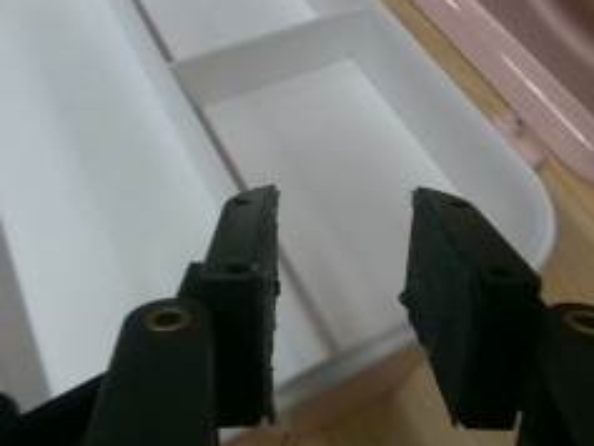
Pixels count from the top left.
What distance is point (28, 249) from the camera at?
About 162mm.
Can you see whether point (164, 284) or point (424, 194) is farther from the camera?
Point (164, 284).
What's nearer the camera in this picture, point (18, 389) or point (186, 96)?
Point (18, 389).
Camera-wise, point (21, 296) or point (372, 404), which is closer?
Point (21, 296).
